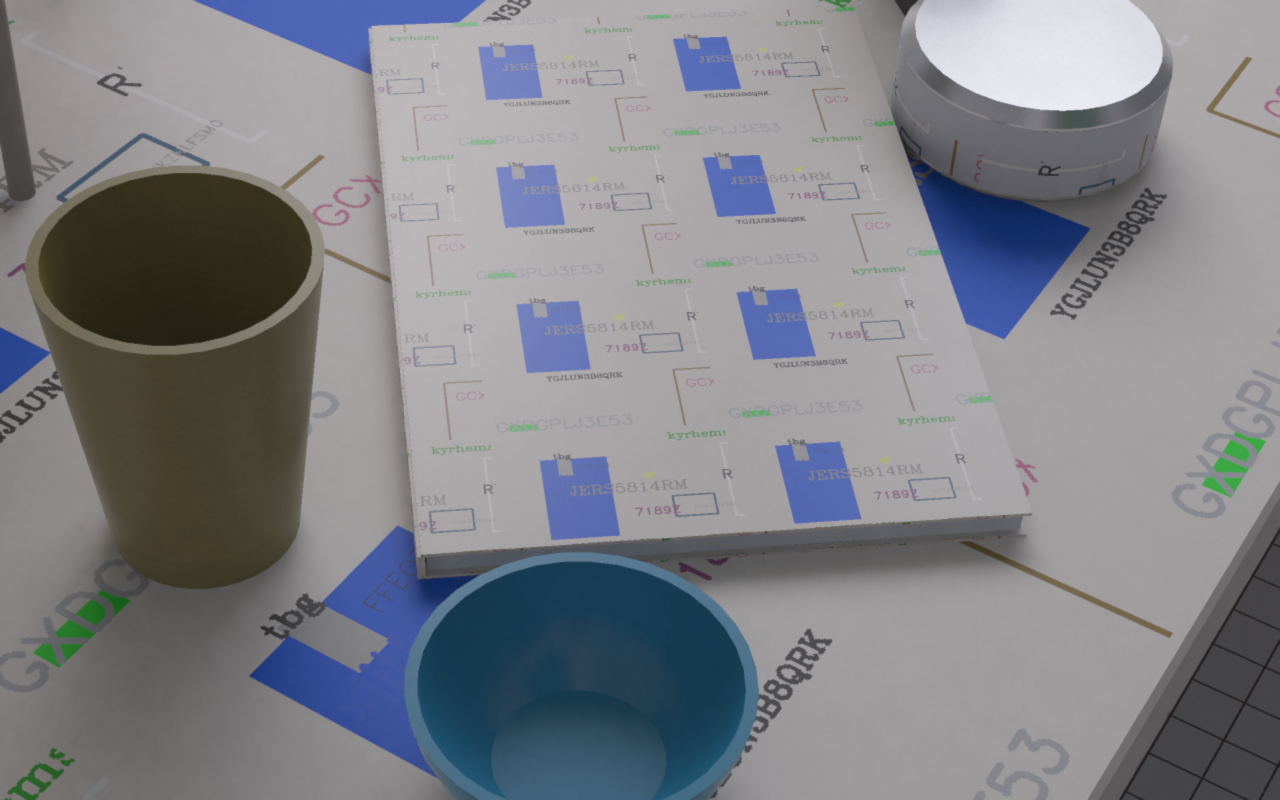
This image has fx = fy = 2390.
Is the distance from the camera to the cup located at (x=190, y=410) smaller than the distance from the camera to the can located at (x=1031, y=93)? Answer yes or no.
Yes.
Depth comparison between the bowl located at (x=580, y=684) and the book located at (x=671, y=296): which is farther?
The book.
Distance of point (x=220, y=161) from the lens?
Approximately 735mm.
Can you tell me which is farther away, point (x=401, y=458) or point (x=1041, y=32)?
Point (x=1041, y=32).
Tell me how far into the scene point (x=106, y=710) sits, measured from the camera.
Approximately 577mm.
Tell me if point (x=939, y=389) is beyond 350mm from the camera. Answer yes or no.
Yes.
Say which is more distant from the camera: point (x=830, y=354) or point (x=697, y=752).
Point (x=830, y=354).
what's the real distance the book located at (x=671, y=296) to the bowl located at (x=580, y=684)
Approximately 144mm.
